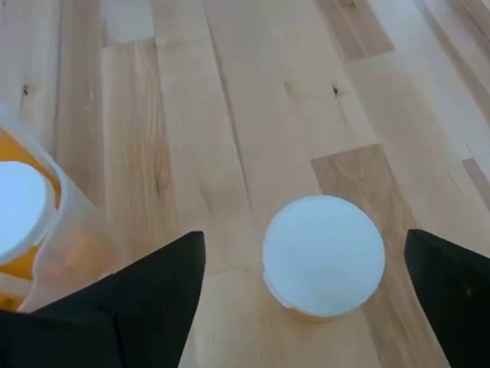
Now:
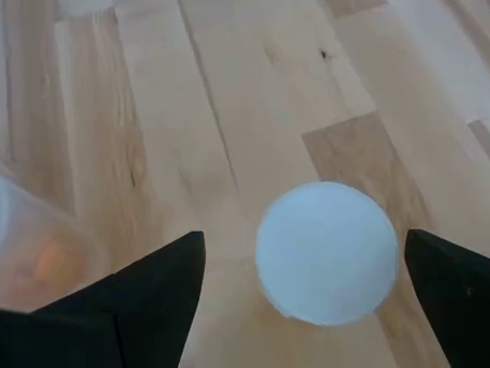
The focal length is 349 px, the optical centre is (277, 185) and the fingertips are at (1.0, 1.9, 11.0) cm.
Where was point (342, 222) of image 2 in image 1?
[339, 229]
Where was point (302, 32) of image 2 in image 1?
[318, 71]
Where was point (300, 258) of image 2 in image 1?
[303, 257]
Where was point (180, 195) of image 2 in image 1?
[198, 204]
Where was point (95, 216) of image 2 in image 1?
[121, 215]
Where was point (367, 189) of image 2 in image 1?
[365, 208]
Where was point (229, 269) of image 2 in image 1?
[240, 274]
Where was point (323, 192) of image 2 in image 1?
[323, 203]
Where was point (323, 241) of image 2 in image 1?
[322, 244]
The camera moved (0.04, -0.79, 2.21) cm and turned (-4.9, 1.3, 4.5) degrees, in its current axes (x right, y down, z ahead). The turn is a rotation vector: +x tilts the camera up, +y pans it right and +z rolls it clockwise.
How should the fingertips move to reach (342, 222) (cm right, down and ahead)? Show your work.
Match in image 1: (339, 229)
Lens distortion: small
Without the rotation = (339, 229) rotated by (4.9, -1.3, -4.5) degrees = (333, 194)
Disparity in y = 194 − 222 = -28 px
Pixels from centre = 194 − 185 = 9 px
Depth = (focal length × move down − pixels from centre × move ahead) ÷ disparity = (349 × (-0.79) − 9 × 2.21) ÷ (-28) = (-275.71 − 19.89) ÷ (-28) = -295.6 ÷ (-28) = 10.6 cm
Right of the camera = (x − centre x) × depth ÷ focal length = (342 − 277) × 10.6 ÷ 349 = 2.0 cm
Down from the camera = (y − centre y) × depth ÷ focal length = (222 − 185) × 10.6 ÷ 349 = 1.1 cm
Offset = (right, down, depth) − fingertips = (2.0, 1.1, 10.6) − (1.0, 1.9, 11.0) = (1.0, -0.8, -0.4) cm
Between the fingers? yes
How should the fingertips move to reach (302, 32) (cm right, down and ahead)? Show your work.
Match in image 1: (318, 71)
Lens distortion: small
Without the rotation = (318, 71) rotated by (4.9, -1.3, -4.5) degrees = (301, 35)
Disparity in y = 35 − 32 = 3 px, too small to triangulate
Depth by eye ≈ 22.7 cm
Right of the camera = (x − centre x) × depth ÷ focal length = (302 − 277) × 22.7 ÷ 349 = 1.6 cm
Down from the camera = (y − centre y) × depth ÷ focal length = (32 − 185) × 22.7 ÷ 349 = -10.0 cm
Offset = (right, down, depth) − fingertips = (1.6, -10.0, 22.7) − (1.0, 1.9, 11.0) = (0.6, -11.9, 11.7) cm
Between the fingers? no
